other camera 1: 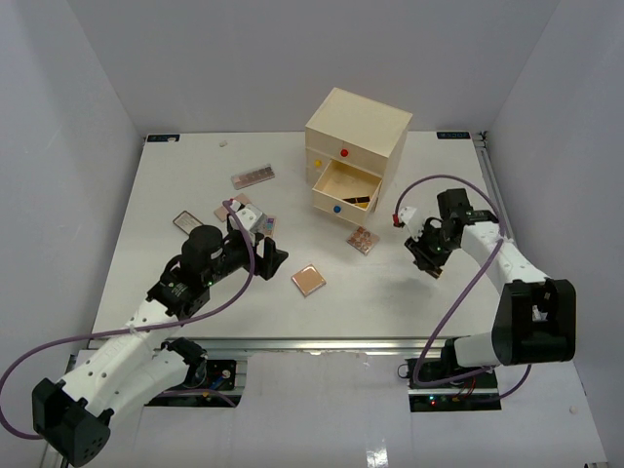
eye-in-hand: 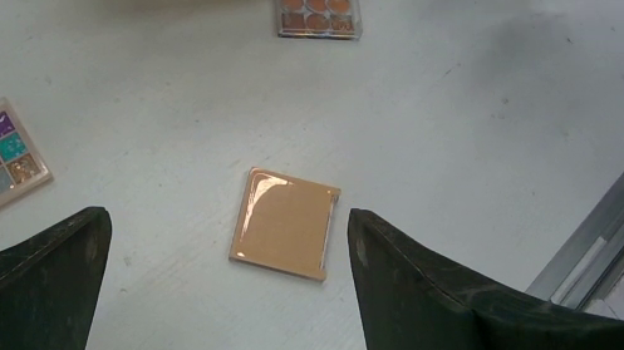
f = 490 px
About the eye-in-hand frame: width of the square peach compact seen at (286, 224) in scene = 0.064 metres.
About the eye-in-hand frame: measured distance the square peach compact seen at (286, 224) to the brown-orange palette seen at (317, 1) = 0.198 metres.
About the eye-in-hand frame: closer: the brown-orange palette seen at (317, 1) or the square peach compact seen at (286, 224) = The square peach compact.
